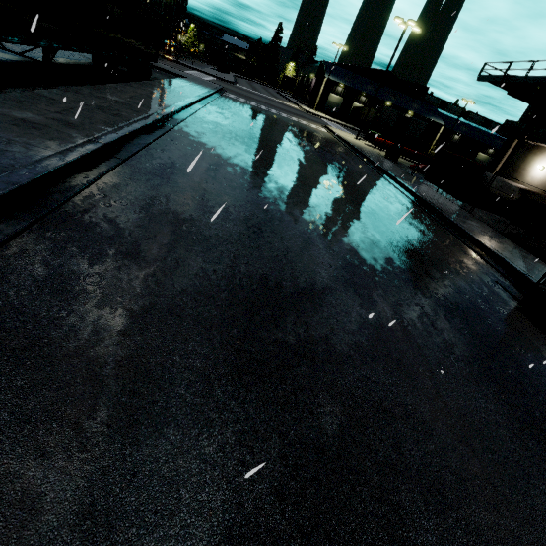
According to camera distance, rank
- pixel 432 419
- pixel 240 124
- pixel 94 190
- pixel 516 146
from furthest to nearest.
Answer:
pixel 516 146
pixel 240 124
pixel 94 190
pixel 432 419

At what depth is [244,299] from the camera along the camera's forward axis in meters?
4.29

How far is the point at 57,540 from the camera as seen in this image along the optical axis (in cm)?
188

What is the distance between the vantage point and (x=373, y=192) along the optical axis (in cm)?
1306

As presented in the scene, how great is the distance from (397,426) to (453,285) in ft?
16.5

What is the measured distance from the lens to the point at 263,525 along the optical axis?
2.28 meters

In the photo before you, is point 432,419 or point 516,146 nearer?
point 432,419

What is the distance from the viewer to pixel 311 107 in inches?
2338

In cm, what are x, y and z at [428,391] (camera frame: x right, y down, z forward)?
(193, 146, 399)

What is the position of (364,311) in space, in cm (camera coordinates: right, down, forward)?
(145, 60, 503)

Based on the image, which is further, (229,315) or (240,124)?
(240,124)

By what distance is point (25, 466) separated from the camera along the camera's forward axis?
2099mm

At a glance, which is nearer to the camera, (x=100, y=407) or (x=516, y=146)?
(x=100, y=407)

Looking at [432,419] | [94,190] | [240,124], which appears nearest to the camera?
[432,419]

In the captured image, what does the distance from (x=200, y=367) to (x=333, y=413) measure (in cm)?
141

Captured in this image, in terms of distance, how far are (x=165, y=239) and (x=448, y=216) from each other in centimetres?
1187

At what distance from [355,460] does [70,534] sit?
217 cm

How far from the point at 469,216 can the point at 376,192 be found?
15.9ft

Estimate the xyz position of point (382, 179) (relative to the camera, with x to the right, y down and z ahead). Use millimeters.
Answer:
(5920, -5058, 16767)

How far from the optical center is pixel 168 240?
4845 mm

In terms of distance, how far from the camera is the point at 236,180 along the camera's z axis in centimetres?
838

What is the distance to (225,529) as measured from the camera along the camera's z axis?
2.19 m

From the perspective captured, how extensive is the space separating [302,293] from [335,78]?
59.1 meters
